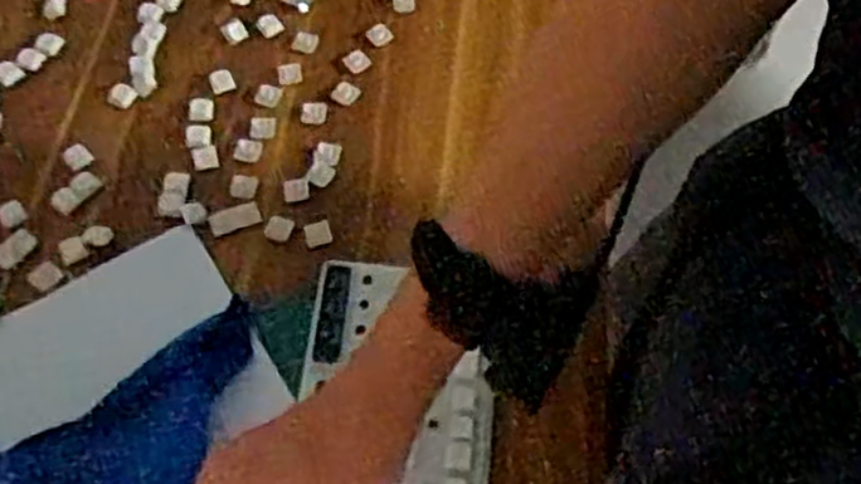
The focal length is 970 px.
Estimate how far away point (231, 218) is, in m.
0.706
